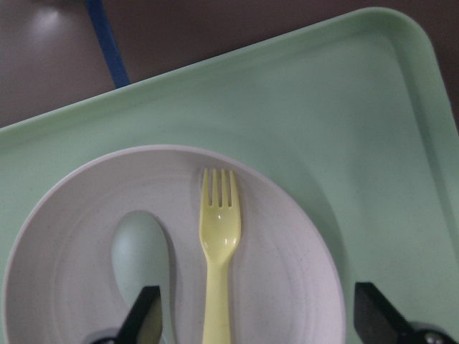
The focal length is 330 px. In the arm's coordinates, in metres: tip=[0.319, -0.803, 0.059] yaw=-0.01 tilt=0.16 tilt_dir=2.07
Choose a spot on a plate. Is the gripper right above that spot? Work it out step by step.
Plate: at (62, 297)
Spot straight below the gripper: (256, 268)
Offset right in the image: about -0.123 m
Offset up in the image: about -0.016 m
Image right, in the arm's axes = (cos(yaw), sin(yaw)) = (cos(-0.01), sin(-0.01)) = (1.000, -0.010)
Image up, in the arm's axes = (-sin(yaw), cos(yaw)) = (0.010, 1.000)
Move = offset right * image right + offset up * image up = -0.123 * (1.000, -0.010) + (-0.016) * (0.010, 1.000) = (-0.123, -0.015) m
Goal = tip + move = (0.319, -0.803) + (-0.123, -0.015) = (0.196, -0.818) m
Length of the move = sqrt((-0.123)^2 + (-0.015)^2) = 0.124 m
Lined up (within 0.02 m)? 0.124 >= 0.02, so no
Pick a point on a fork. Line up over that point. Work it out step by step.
Fork: at (220, 216)
Spot straight below the gripper: (256, 268)
Offset right in the image: about -0.020 m
Offset up in the image: about 0.034 m
Image right, in the arm's axes = (cos(yaw), sin(yaw)) = (cos(-0.01), sin(-0.01)) = (1.000, -0.010)
Image up, in the arm's axes = (-sin(yaw), cos(yaw)) = (0.010, 1.000)
Move = offset right * image right + offset up * image up = -0.020 * (1.000, -0.010) + 0.034 * (0.010, 1.000) = (-0.020, 0.034) m
Goal = tip + move = (0.319, -0.803) + (-0.020, 0.034) = (0.299, -0.769) m
Length of the move = sqrt((-0.020)^2 + 0.034^2) = 0.039 m
Already lined up (within 0.02 m)? 0.039 >= 0.02, so no
